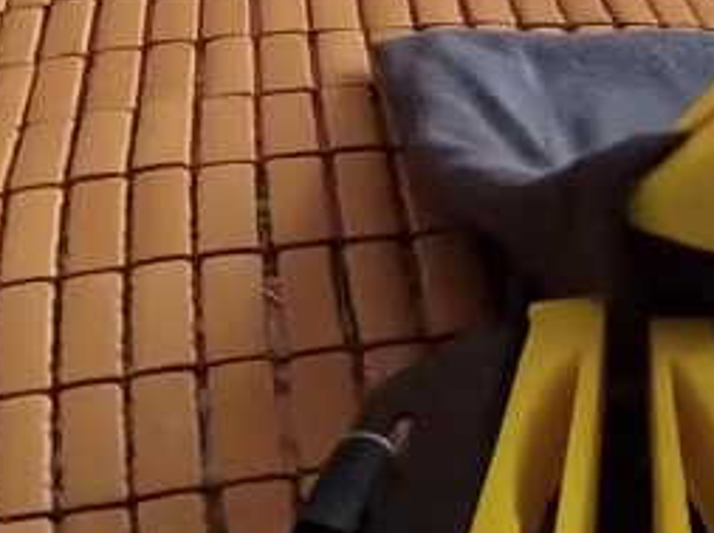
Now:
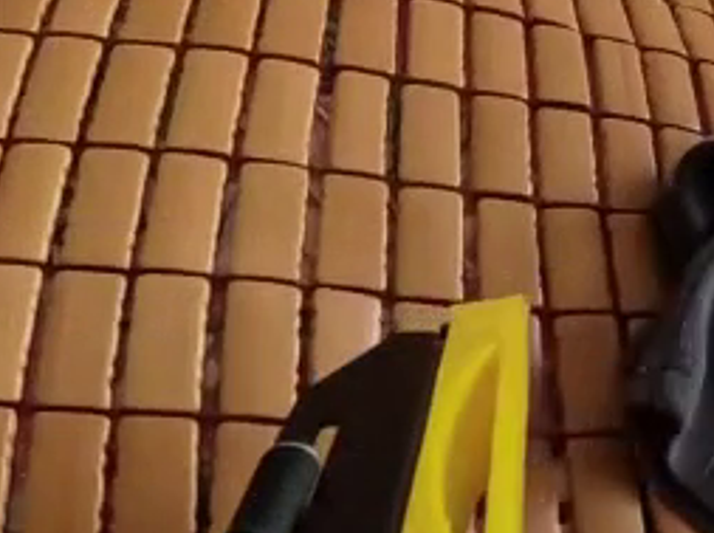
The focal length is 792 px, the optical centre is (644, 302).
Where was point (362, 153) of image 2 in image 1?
[320, 327]
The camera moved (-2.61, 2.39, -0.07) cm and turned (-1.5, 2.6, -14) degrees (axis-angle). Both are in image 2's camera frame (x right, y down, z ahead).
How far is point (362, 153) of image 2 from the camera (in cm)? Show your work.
Same point in image 1: (320, 327)
Lens distortion: too large to triangulate
Depth: about 25.7 cm
